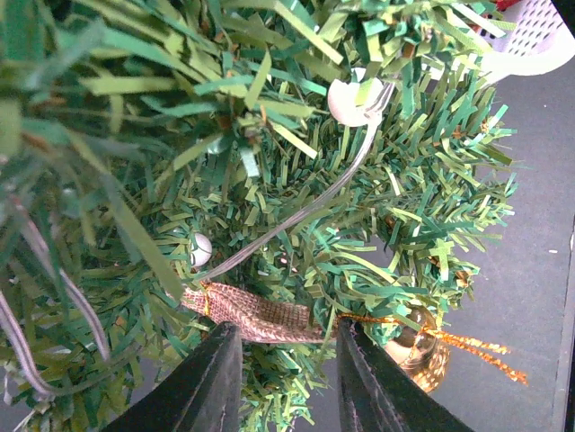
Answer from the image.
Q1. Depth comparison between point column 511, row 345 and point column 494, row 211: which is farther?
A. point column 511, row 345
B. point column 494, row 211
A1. A

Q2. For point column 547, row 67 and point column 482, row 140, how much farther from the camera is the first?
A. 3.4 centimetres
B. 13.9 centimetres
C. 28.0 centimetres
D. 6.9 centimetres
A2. B

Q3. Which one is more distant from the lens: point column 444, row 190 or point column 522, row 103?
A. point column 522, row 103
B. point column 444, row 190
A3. A

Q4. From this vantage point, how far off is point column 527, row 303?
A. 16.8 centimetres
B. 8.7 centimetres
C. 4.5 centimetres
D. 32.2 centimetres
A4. D

